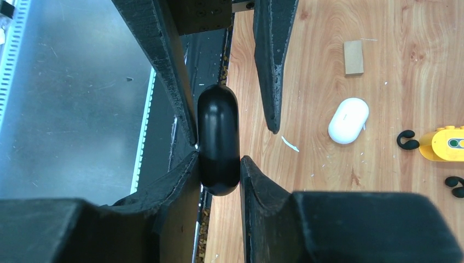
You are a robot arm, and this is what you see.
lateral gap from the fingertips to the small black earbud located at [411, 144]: 24.4 cm to the right
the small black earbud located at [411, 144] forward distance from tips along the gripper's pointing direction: 9.9 cm
